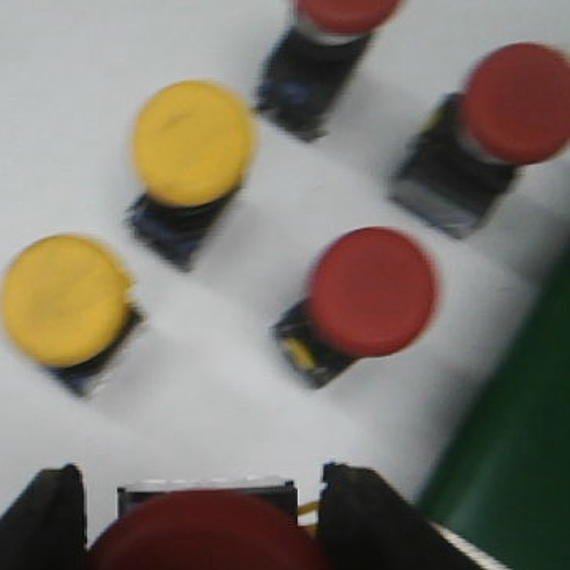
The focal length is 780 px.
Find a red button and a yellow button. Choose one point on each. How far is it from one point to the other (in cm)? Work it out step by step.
Red button: pixel (524, 100), depth ≈ 23.6 cm
Yellow button: pixel (193, 140), depth ≈ 23.4 cm
Gap across the image ≈ 10.0 cm
Depth gap = 23.6 - 23.4 = 0.2 cm
Total distance = sqrt(gap across the image^2 + depth gap^2) = sqrt(10.0^2 + 0.2^2) = 10.0 cm
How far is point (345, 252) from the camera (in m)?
0.228
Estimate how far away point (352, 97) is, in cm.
31.7
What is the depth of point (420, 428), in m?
0.294
